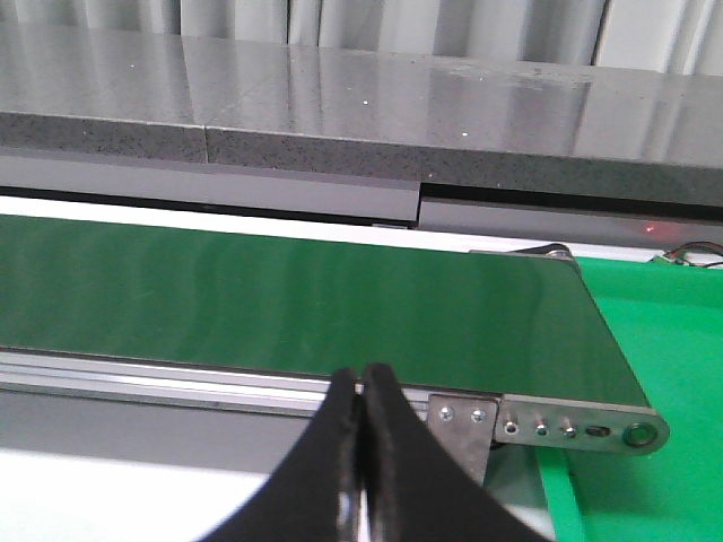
Prompt: So how far away from us is pixel (43, 18) in this picture, in centimeters?
Response: about 111.8 centimetres

Prompt: So how far away from us is pixel (105, 148) in this picture, in centimeters?
Response: about 57.3 centimetres

Prompt: So how far away from us is pixel (586, 356) in this picture, in centimeters?
Response: about 30.6 centimetres

Prompt: So how far away from us is pixel (208, 335) in this picture, in centimeters?
Response: about 30.2 centimetres

Prompt: So how far away from us is pixel (282, 184) in this picture, in centimeters?
Response: about 59.0 centimetres

Prompt: So how far away from us is pixel (635, 431) in this picture, in centimeters?
Response: about 27.1 centimetres

Prompt: Checking: how far is pixel (586, 356) from pixel (208, 335), in centimeters?
Response: about 20.6 centimetres

